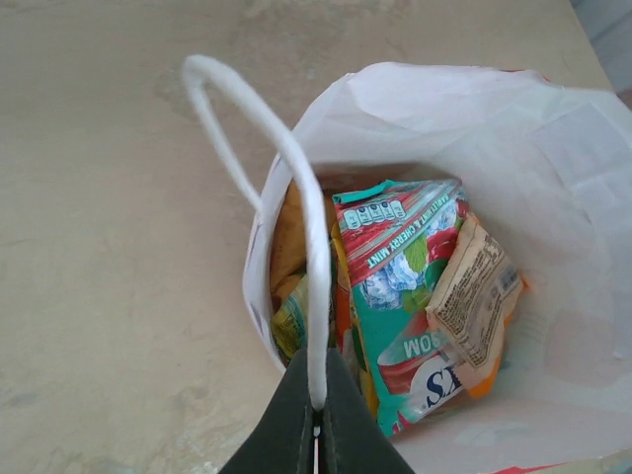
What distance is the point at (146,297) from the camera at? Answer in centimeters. Roughly 35.6 cm from the viewpoint.
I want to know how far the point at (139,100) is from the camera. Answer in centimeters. That's 39.7 cm.
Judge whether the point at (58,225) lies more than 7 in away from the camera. yes
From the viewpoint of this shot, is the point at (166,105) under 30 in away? yes
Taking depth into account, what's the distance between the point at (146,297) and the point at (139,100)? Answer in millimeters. About 204 mm.
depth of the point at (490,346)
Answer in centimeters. Its depth is about 25.0 cm.
